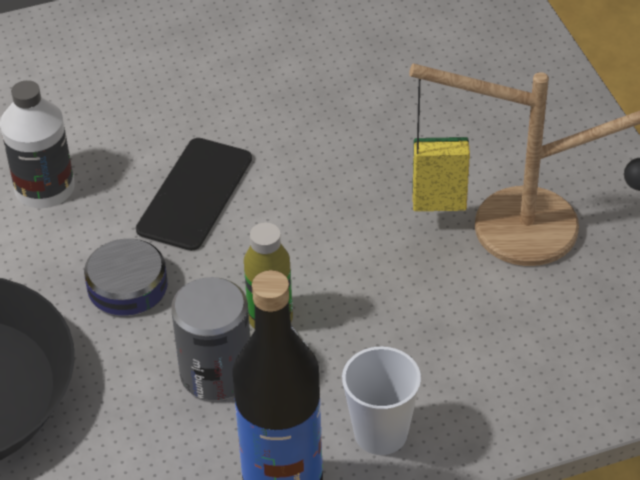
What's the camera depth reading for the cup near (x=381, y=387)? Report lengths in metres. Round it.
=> 1.7
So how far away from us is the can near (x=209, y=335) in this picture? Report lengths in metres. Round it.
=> 1.6
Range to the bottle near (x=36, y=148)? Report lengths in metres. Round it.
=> 1.8
